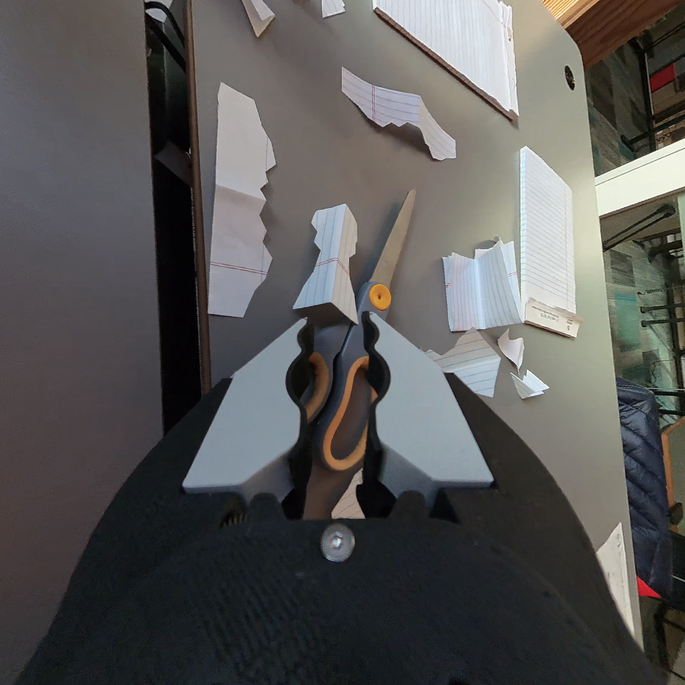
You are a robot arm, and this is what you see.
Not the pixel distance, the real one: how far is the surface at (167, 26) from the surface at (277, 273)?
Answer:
13.2 centimetres
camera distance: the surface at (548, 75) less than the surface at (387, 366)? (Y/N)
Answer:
N
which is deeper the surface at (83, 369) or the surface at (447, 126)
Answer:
the surface at (447, 126)
